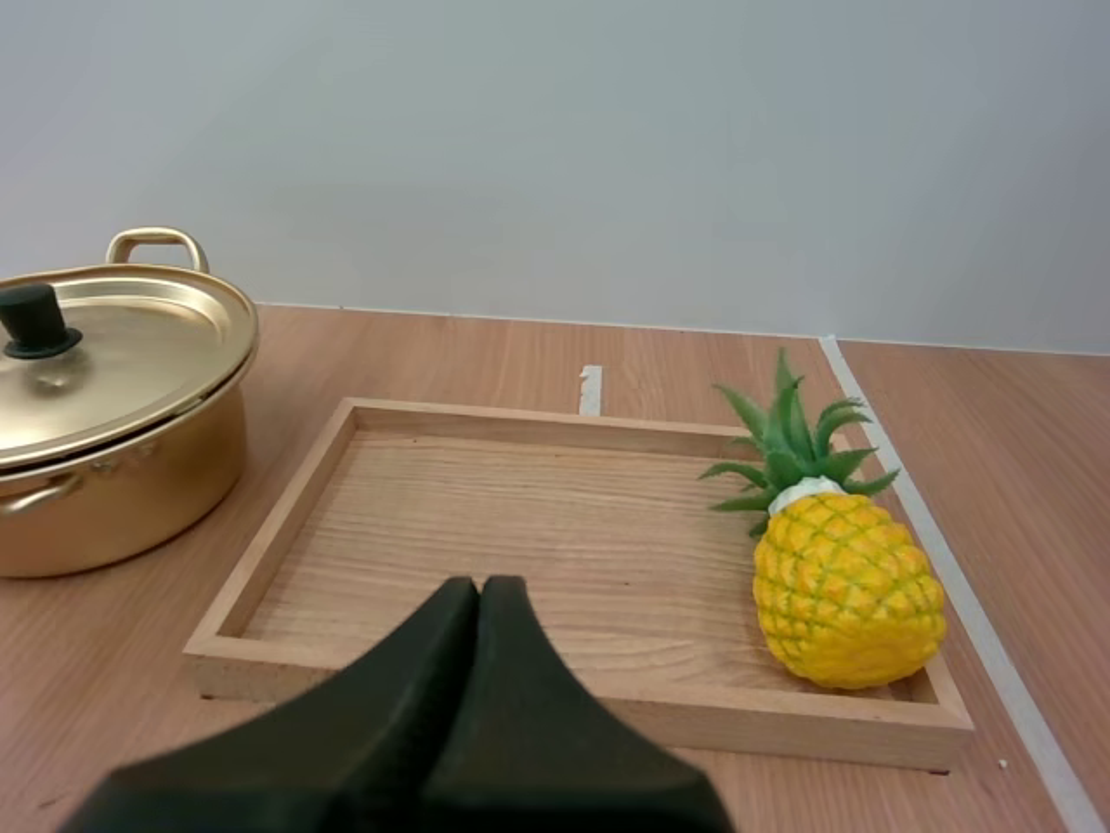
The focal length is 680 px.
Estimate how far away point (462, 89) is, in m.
0.396
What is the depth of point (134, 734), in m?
0.226
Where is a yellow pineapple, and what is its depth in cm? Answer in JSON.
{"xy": [848, 582], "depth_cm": 21.0}
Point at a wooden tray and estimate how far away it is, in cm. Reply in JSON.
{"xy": [521, 521], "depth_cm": 30.5}
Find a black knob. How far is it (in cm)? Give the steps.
Position in the image: (33, 321)
Opposite edges: (35, 283), (45, 359)
Size in the image = sqrt((45 - 35)**2 + (359 - 283)**2) = 77 px
Physical size ~ 3.2 cm
Depth = focal length * physical size / size in the image = 680 * 3.2 / 77 = 28.3 cm
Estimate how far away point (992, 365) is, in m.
0.456
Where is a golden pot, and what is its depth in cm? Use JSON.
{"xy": [97, 460], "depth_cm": 24.4}
